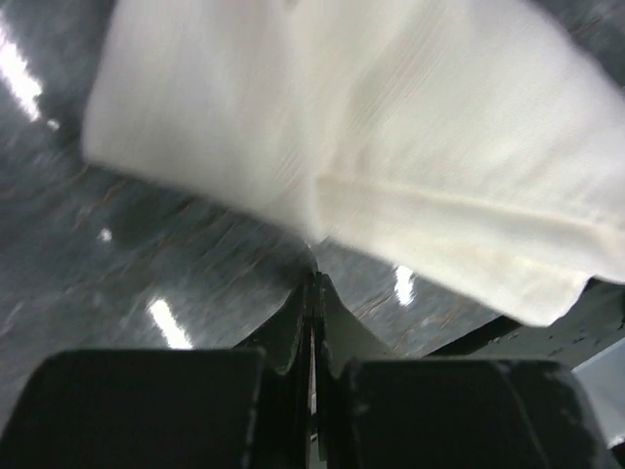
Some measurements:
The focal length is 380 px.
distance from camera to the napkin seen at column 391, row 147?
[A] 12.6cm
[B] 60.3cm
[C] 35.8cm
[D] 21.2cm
A
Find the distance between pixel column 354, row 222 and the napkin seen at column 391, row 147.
2.8cm
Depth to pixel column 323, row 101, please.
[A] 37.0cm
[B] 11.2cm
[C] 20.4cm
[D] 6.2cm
B
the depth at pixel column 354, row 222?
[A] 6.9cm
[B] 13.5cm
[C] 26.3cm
B
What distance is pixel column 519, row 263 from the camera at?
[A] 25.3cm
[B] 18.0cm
B
